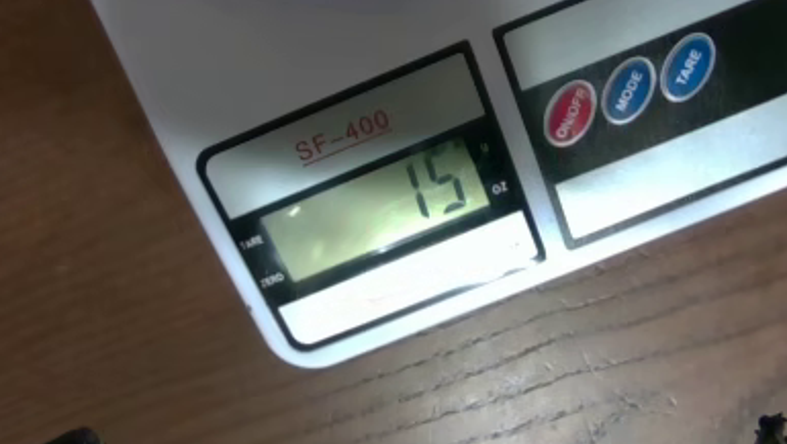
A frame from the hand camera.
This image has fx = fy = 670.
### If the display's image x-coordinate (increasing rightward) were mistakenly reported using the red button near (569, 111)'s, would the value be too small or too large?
too large

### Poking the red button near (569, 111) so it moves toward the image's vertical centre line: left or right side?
right

